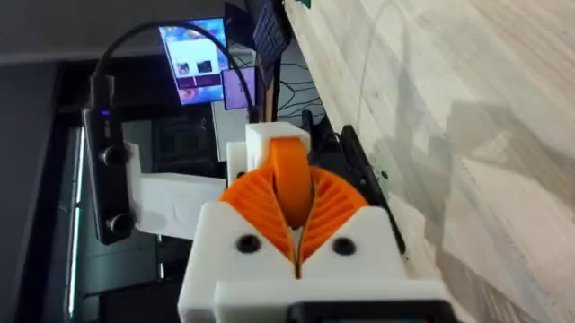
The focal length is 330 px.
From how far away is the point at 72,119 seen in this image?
2667 millimetres

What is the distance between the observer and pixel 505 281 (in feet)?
0.808

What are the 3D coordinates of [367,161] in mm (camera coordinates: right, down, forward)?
(102, 7, 442)

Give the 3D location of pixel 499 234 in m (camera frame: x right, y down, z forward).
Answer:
(0.156, 0.058, 0.245)

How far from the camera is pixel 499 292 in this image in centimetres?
25.3

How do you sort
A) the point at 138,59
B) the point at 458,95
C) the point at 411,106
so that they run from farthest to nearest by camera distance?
the point at 138,59, the point at 411,106, the point at 458,95

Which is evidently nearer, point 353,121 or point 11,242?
point 353,121

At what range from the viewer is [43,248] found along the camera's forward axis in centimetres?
219.9

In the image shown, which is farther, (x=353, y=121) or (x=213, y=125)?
(x=213, y=125)

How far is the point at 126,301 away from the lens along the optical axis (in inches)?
52.38

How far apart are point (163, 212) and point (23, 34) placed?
104.96 inches

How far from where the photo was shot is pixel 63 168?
258.1 cm

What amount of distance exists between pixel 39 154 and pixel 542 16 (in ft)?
9.263

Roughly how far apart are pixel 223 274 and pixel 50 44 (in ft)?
9.401

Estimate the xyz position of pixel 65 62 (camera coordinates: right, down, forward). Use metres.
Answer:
(-1.785, -0.748, 2.586)

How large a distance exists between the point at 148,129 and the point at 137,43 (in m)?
0.912

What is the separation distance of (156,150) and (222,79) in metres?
1.353

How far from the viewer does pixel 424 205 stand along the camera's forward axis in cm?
33.5

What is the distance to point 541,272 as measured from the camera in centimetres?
21.5

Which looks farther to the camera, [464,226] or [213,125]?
[213,125]

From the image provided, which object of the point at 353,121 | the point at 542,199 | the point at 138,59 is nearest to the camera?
the point at 542,199

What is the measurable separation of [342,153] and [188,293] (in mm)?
412

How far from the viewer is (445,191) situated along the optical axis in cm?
30.0
